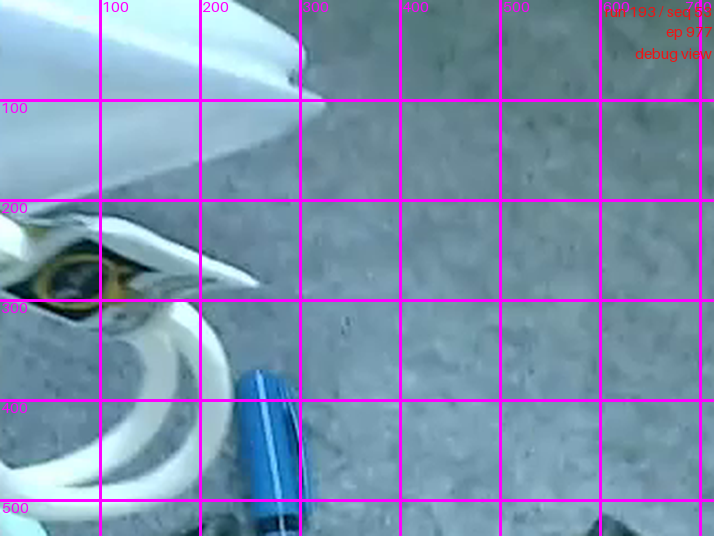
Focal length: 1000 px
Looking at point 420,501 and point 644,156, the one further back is point 644,156.
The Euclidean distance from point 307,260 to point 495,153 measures 2.9 inches.
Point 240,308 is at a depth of 11.6 inches.
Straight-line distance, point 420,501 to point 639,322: 3.4 inches.
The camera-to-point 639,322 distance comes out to 11.5 inches.
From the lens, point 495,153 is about 12.9 inches away.
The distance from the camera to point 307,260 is 12.0 inches.
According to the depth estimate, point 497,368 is 11.1 inches from the camera.
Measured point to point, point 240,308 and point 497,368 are 3.0 inches apart.
